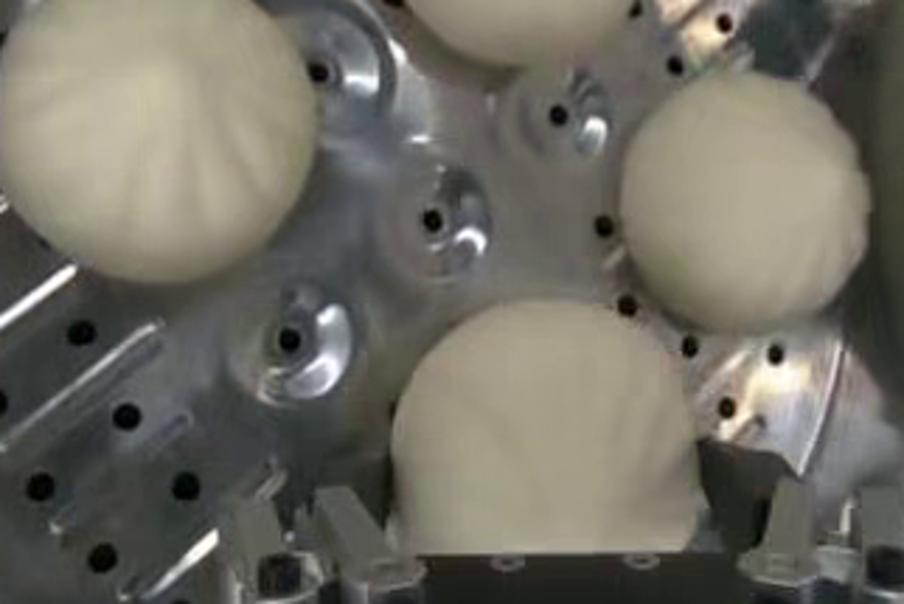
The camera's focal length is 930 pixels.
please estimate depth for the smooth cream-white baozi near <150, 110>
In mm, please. 194
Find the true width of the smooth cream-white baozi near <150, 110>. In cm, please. 7.0
